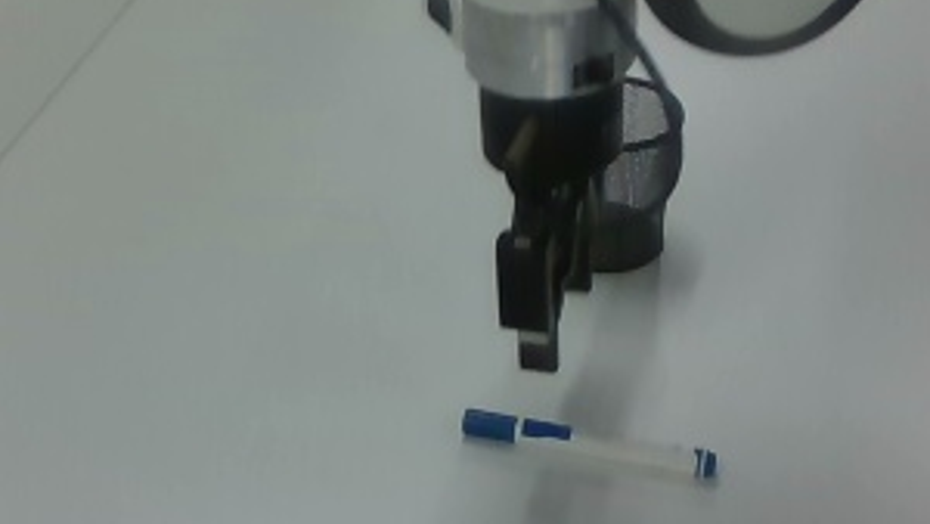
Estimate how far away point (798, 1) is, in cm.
80.7
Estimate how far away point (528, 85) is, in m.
0.94
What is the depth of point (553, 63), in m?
0.93
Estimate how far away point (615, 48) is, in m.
0.94
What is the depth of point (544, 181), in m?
0.98
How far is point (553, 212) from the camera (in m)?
0.99
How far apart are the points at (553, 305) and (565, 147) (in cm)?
9.1
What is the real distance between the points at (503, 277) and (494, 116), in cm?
8.4
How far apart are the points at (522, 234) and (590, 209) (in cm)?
9.5
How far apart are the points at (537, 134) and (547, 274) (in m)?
0.07
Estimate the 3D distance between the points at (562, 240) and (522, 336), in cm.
5.7
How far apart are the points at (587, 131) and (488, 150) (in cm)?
5.6
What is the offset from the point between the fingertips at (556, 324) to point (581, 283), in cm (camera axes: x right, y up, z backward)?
1.9, 2.3, -2.5
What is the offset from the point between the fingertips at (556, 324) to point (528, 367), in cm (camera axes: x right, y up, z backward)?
-2.3, -2.3, 3.9
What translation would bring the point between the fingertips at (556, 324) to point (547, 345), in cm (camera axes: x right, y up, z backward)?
-1.5, -1.1, 4.9
